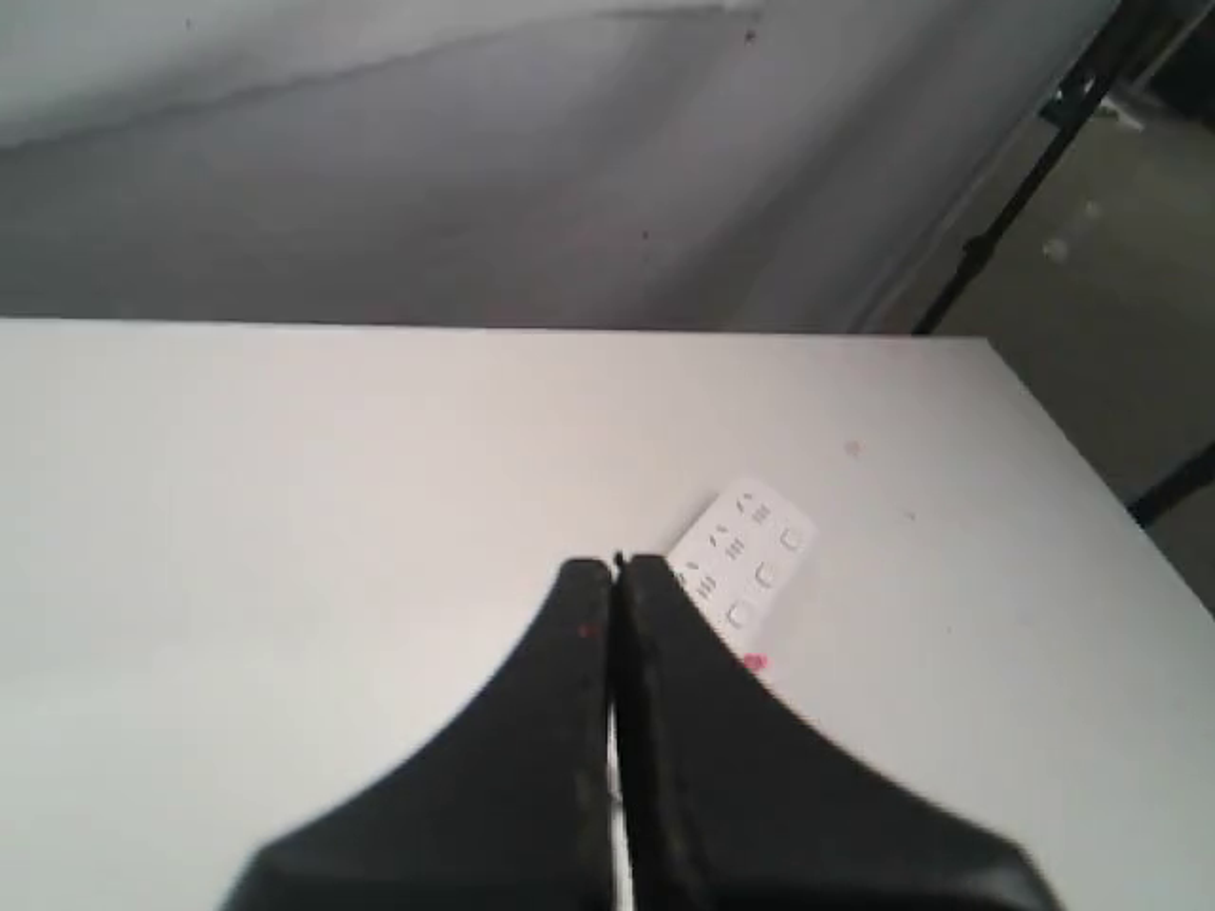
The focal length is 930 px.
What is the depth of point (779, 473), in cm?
76.8
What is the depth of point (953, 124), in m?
1.313
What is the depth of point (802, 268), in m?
1.402
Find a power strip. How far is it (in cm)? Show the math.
Position in the image: (754, 551)
Edge pixels: (696, 522), (779, 591)
Apparent size = √((779 - 696)² + (591 - 522)²) = 108 px
True size ≈ 7.3 cm
Depth = focal length × true size / apparent size = 930 × 7.3 / 108 = 62.9 cm
